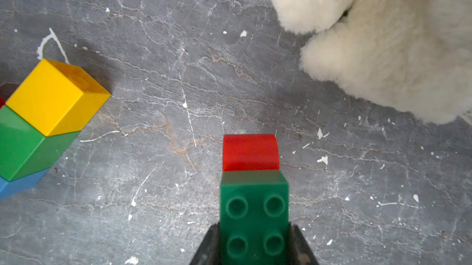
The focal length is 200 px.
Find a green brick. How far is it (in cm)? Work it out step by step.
Pixel: (254, 191)
Endpoints: (220, 233), (287, 233)
Size in pixels = 287 − 220 = 67 px
Actual size ≈ 3.0 cm
Distance = focal length × actual size / size in pixels = 200 × 3.0 / 67 = 9.0 cm
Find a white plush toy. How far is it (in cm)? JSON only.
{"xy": [439, 41], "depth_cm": 9.5}
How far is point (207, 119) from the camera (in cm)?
17.5
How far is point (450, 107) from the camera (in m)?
0.11
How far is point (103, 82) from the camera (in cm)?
16.3
